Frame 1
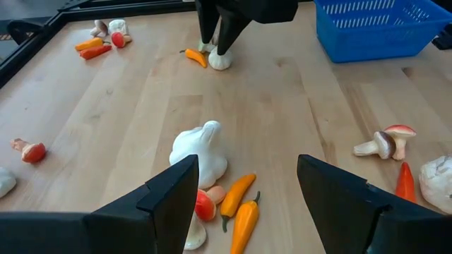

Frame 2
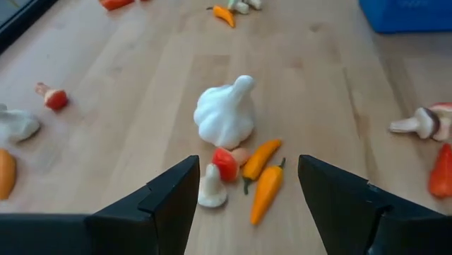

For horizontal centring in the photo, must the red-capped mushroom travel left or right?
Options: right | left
right
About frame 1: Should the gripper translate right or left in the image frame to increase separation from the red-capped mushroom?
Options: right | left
right
